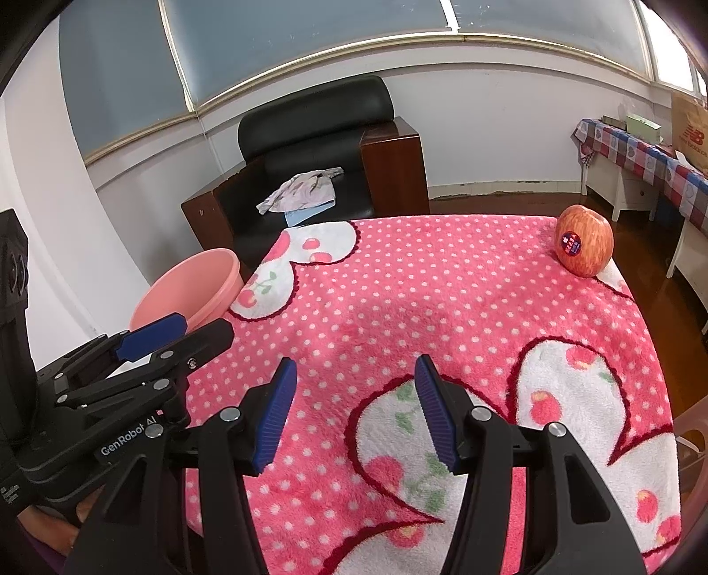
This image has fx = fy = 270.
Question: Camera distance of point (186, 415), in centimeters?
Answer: Approx. 8.3 cm

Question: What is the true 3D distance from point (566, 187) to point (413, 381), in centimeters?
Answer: Approx. 186.0 cm

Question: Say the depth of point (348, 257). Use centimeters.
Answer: Approx. 36.7 cm

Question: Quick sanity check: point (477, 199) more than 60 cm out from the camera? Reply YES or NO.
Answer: YES

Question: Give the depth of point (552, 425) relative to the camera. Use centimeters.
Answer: Approx. 6.2 cm

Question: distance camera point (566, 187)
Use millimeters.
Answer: Approx. 1276 mm

